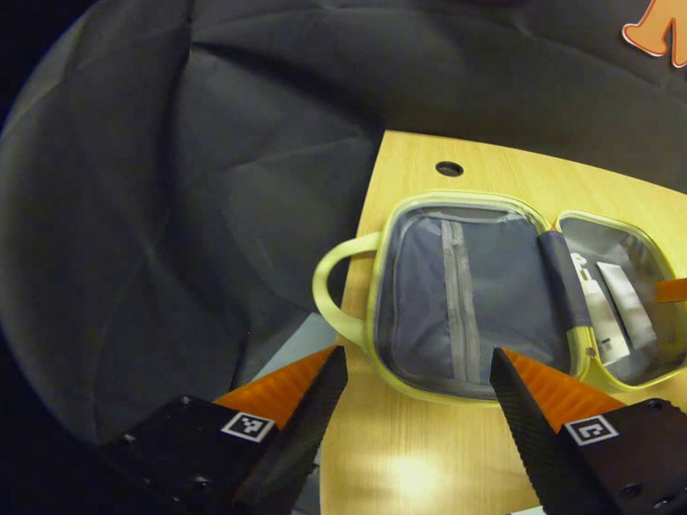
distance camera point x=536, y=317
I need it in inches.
11.4 inches.
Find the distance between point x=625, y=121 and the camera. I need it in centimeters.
35.5 centimeters.
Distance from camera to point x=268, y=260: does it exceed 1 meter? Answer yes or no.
No.
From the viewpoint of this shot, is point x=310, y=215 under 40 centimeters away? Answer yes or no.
No.
